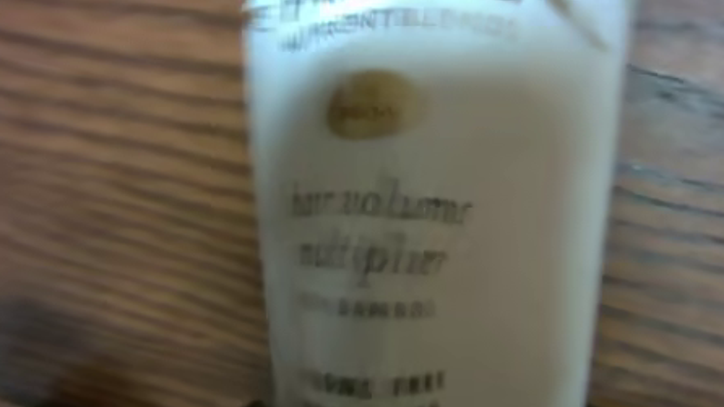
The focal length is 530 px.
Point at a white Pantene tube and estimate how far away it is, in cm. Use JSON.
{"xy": [435, 54], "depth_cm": 6.8}
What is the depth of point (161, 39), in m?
0.11
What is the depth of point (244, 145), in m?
0.10
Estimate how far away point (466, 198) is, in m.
0.07
